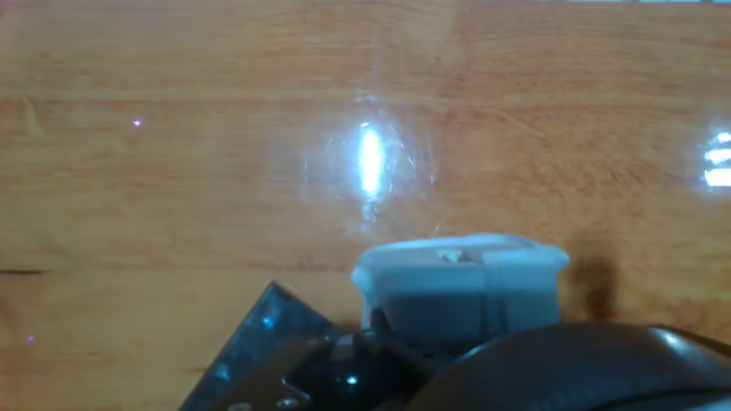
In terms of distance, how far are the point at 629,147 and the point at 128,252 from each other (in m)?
0.303

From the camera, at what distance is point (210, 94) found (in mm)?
308

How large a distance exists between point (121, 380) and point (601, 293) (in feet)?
0.940

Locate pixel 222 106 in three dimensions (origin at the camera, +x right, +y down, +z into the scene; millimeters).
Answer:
(-90, -60, 308)

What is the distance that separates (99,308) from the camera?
306 mm

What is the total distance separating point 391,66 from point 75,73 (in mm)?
188

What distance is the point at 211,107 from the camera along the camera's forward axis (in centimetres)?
30.8

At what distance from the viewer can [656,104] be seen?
1.007ft

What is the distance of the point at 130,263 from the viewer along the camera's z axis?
307 mm

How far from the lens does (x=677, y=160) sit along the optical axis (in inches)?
12.06

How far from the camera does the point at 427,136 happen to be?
0.307m

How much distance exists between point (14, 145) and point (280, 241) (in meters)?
0.168

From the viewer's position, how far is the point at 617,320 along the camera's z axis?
30.5 cm

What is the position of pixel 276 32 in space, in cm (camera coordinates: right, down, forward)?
(-5.7, -10.4, 30.9)

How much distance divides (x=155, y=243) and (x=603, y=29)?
0.294m

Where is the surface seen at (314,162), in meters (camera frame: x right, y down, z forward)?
(-0.035, -0.027, 0.307)

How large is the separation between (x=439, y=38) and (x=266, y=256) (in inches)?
6.51

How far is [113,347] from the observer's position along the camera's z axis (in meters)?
0.305
